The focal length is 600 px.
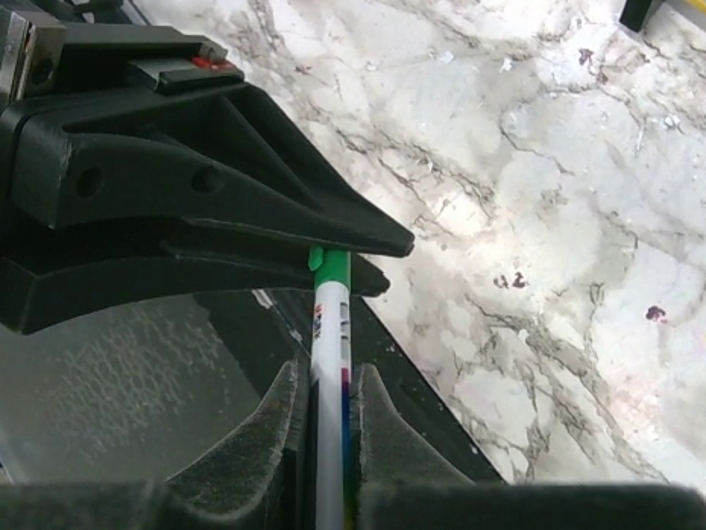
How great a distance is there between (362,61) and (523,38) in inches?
4.40

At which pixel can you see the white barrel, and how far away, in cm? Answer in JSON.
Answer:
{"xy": [333, 368], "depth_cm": 14.3}

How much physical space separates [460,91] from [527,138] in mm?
54

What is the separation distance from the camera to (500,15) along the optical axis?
368 millimetres

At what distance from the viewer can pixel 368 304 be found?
16.75 inches

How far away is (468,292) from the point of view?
15.18 inches

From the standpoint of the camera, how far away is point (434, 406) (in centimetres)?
40.3

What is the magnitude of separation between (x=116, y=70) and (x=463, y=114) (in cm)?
26.1

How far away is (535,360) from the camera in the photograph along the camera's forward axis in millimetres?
365

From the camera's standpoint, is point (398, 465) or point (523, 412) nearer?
point (398, 465)

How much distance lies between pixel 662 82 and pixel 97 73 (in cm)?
29.2

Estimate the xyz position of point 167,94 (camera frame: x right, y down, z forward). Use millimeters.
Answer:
(-51, -47, 168)

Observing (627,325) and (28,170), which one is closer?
(28,170)

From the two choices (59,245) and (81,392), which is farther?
(81,392)

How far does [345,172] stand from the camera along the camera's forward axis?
1.409 feet

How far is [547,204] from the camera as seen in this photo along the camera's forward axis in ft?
1.17

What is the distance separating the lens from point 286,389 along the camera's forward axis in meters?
0.12

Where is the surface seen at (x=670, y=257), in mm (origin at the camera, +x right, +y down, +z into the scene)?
(175, -4, 324)
